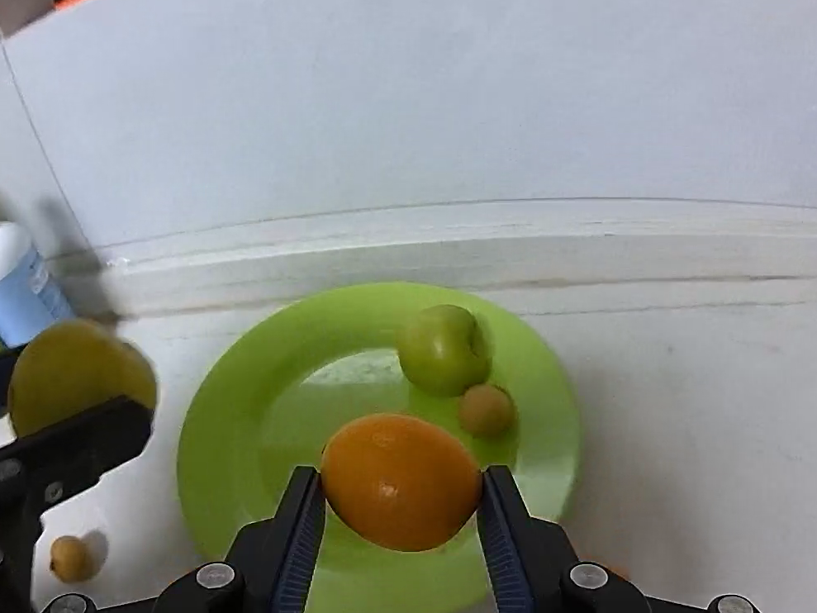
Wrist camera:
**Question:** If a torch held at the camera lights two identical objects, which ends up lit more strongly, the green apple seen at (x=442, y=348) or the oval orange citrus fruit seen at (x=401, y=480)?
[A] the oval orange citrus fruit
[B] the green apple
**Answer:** [A] the oval orange citrus fruit

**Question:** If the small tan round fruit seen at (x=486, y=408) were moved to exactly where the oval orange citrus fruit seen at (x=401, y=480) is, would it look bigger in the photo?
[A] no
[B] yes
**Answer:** [B] yes

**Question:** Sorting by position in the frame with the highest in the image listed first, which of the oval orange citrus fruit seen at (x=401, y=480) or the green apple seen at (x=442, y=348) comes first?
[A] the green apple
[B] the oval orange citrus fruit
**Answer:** [A] the green apple

